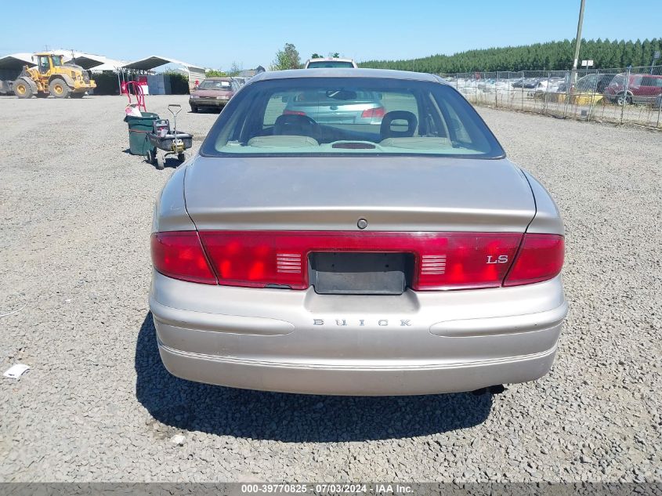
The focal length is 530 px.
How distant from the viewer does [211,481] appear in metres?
2.19

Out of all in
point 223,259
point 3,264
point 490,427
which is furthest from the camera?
point 3,264

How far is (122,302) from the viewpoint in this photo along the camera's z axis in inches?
151

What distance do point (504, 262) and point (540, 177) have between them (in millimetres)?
7293

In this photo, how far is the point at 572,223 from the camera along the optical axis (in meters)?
5.97

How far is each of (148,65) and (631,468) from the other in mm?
58223

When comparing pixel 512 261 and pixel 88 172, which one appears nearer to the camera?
pixel 512 261

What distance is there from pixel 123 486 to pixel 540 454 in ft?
5.89

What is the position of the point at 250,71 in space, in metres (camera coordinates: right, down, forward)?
(-7.32, -15.99, 48.03)

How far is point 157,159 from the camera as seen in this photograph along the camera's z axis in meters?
9.47

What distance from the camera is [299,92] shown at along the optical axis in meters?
3.31

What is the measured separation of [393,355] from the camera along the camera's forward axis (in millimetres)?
1979

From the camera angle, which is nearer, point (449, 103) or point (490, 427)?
point (490, 427)

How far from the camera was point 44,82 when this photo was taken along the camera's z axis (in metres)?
32.3

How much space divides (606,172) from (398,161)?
26.3 ft

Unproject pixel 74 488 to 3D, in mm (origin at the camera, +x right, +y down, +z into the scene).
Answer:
(-1037, 971, 2137)

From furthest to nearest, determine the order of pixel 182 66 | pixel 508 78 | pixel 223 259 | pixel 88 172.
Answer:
pixel 182 66 → pixel 508 78 → pixel 88 172 → pixel 223 259

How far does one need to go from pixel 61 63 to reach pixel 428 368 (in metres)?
37.4

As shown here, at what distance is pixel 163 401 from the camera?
272cm

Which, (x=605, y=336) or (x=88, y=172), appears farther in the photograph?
(x=88, y=172)

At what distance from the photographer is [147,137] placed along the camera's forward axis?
31.5ft

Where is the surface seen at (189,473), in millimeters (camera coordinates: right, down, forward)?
(-594, 950, 2229)

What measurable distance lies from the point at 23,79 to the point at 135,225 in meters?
31.9
